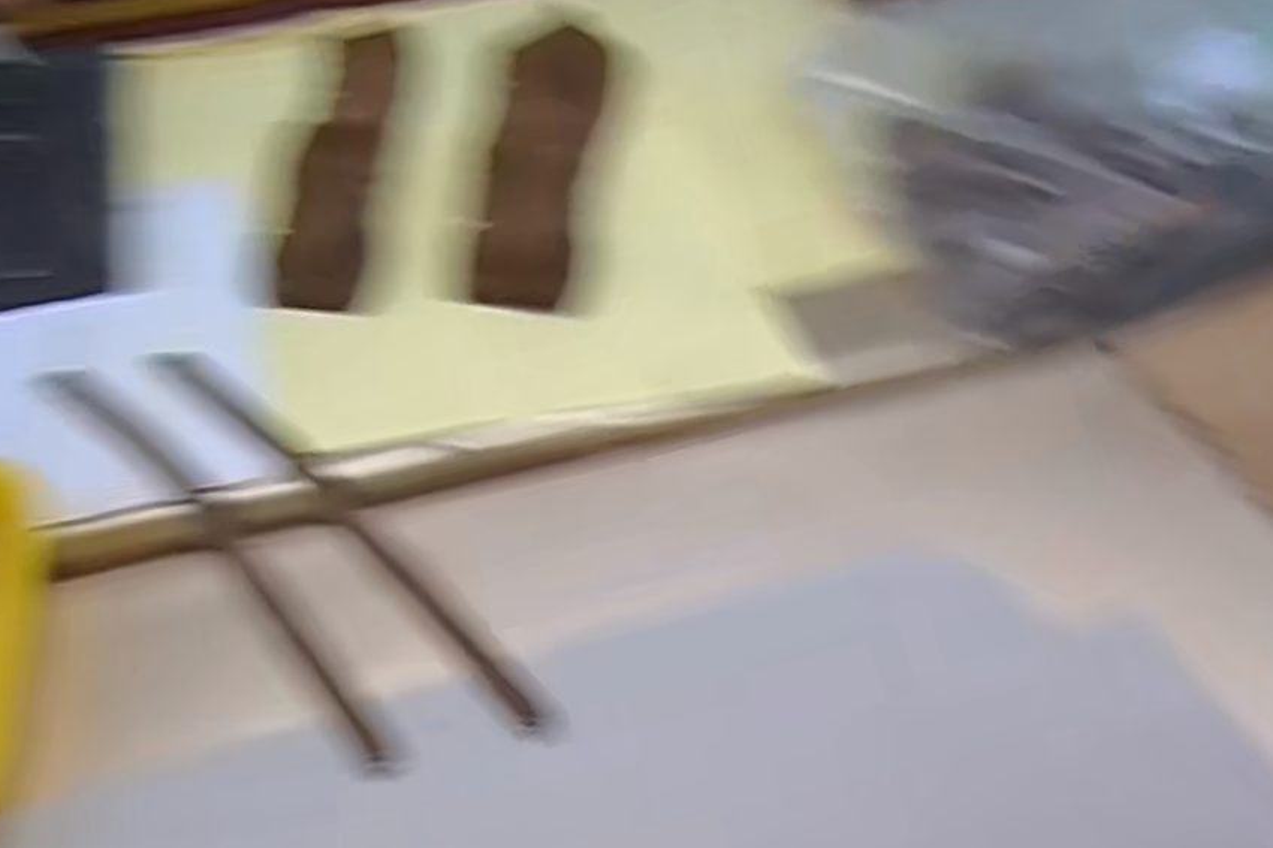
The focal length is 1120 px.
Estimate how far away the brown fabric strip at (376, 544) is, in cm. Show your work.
Edges: (174, 353), (544, 715)
Actual span ≈ 26.8 cm
Span in pixels = √((544 − 174)² + (715 − 353)²) = 518 px
Distance = focal length × actual span ÷ span in pixels = 1120 × 26.8 ÷ 518 = 57.9 cm
